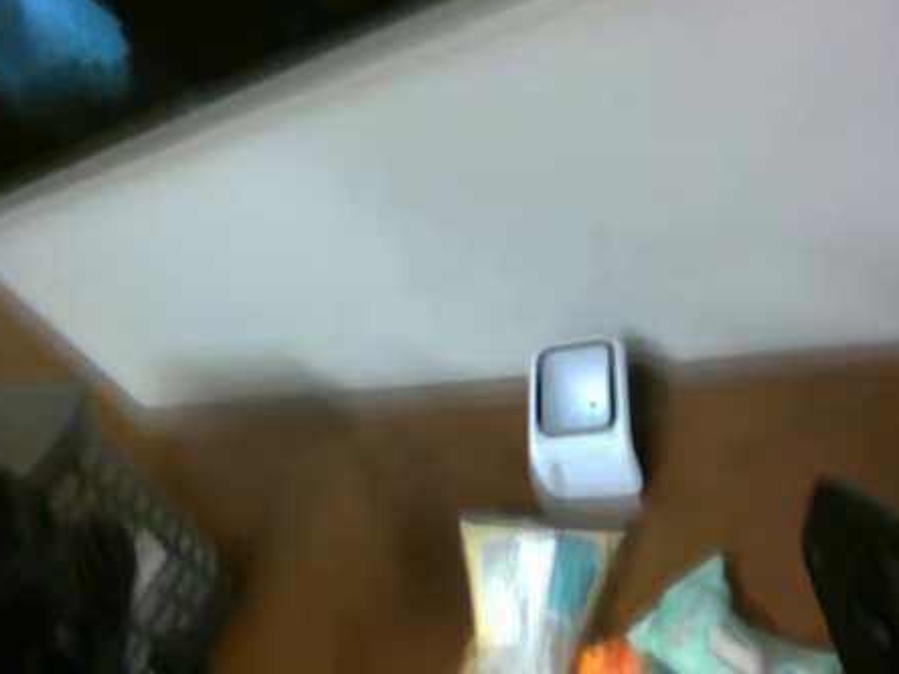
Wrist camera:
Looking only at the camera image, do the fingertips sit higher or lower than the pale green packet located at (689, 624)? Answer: higher
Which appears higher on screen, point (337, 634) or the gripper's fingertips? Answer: the gripper's fingertips
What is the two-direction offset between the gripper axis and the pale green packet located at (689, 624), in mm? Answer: 153 to the right, then 293 down
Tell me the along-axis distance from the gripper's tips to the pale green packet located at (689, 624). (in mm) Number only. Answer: 230
